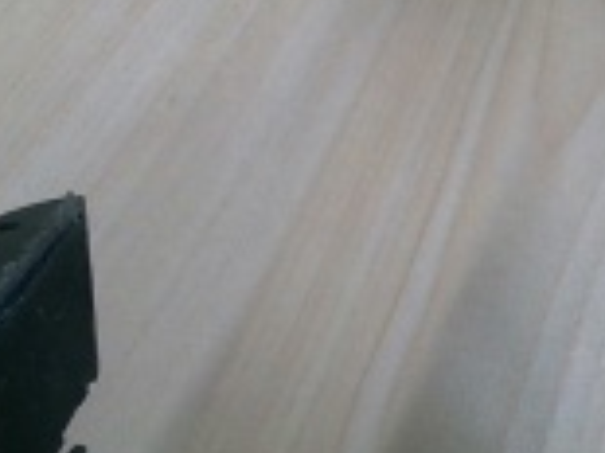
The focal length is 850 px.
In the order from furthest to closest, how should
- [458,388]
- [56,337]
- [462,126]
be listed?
1. [462,126]
2. [458,388]
3. [56,337]

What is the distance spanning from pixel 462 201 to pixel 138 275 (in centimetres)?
5.8

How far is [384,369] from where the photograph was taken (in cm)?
13.8

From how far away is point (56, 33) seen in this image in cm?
15.7

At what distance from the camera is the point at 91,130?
5.90 inches

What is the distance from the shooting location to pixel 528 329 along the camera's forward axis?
0.470 ft

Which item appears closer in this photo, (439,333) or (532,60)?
(439,333)

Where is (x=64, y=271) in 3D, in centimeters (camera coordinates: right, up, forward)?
(-2.5, -0.5, 9.1)

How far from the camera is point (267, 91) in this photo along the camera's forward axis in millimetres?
157

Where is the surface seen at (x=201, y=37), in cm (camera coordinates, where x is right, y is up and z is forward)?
(-1.9, 3.6, 16.0)

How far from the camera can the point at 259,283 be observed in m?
0.14

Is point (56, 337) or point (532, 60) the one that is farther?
point (532, 60)

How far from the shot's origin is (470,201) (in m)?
0.15

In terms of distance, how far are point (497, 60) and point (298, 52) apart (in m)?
0.04

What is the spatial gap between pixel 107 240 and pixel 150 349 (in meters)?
0.02

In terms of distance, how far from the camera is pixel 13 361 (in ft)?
0.26

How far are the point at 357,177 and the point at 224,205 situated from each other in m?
0.02

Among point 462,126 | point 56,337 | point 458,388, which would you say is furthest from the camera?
point 462,126

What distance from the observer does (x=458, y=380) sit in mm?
139

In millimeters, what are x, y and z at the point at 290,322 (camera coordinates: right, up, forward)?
(-2, -16, 140)

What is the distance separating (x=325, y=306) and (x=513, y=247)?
0.04 m
